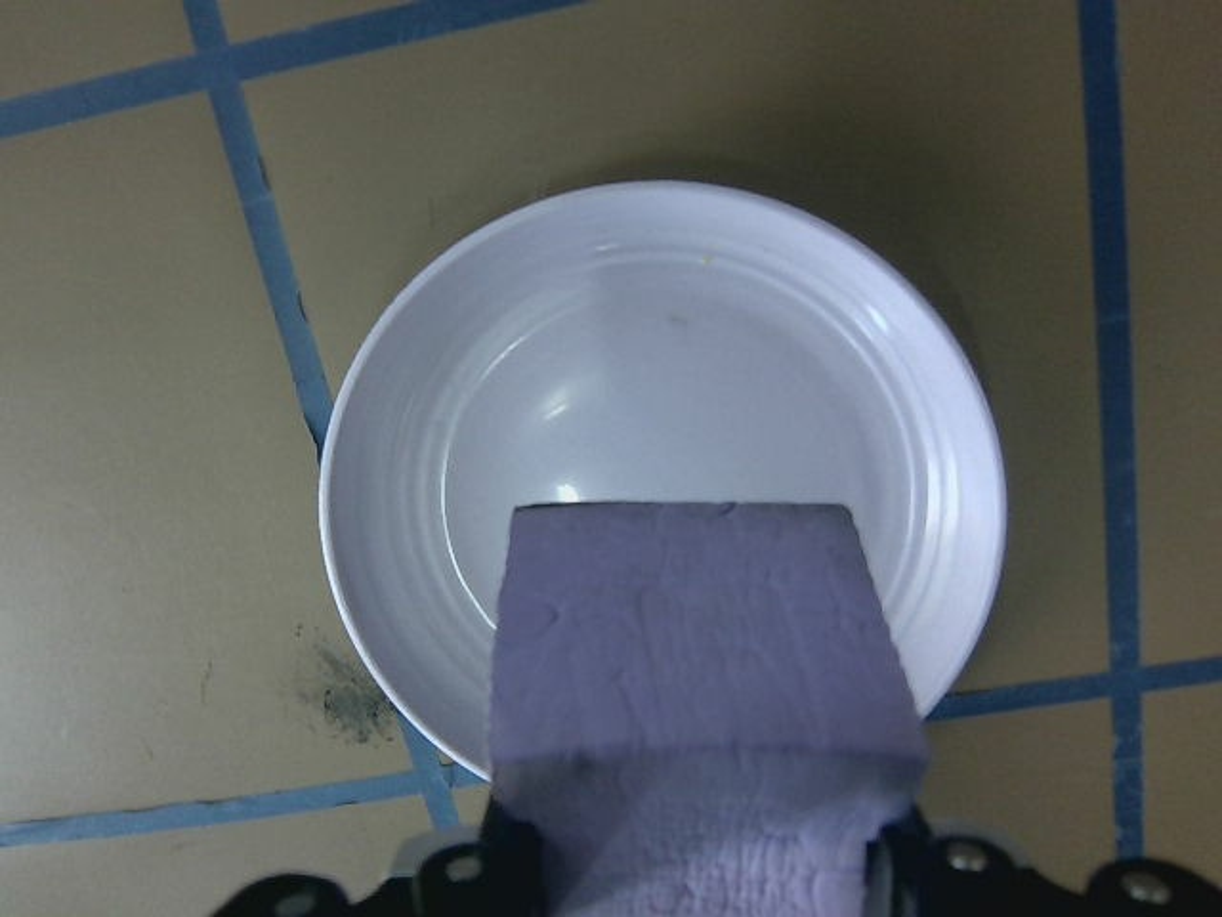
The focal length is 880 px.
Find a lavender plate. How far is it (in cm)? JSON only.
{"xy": [384, 497], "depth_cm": 26.4}
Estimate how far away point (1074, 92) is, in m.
0.24
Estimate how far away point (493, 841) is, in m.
0.12
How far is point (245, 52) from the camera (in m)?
0.24
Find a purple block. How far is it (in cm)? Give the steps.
Location: (695, 669)
Edges: (491, 709), (915, 709)
Size in pixels = 915 − 491 = 424 px
Actual size ≈ 5.9 cm
Depth = focal length × actual size / size in pixels = 880 × 5.9 / 424 = 12.2 cm
